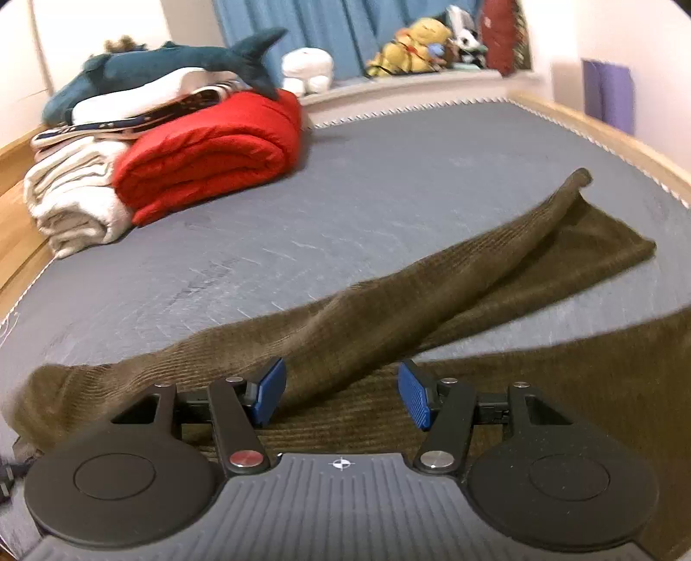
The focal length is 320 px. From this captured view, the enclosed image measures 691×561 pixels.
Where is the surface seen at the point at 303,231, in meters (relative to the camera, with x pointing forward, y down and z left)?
(0.562, -0.104, 0.069)

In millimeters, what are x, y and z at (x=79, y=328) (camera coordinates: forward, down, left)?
(538, 82, 583)

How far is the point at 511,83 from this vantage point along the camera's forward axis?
102.0 cm

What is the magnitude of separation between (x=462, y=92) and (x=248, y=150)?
0.919m

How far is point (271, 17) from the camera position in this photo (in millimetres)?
1364

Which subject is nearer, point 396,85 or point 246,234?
point 246,234

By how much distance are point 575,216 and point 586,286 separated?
12.2 centimetres

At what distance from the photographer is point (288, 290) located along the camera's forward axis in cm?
44.2

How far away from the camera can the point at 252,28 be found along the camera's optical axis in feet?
4.558

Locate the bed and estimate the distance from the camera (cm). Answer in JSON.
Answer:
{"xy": [389, 194], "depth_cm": 59.2}

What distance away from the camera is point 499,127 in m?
0.794

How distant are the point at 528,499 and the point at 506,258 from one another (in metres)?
0.327

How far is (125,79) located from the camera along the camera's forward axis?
0.757 meters

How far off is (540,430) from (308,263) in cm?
43.5

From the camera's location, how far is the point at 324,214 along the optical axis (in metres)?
0.593

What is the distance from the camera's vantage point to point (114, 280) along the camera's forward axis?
0.658 metres

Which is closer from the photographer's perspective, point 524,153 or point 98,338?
point 98,338

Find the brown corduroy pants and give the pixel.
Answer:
[389,311]

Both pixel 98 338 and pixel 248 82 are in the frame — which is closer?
pixel 98 338
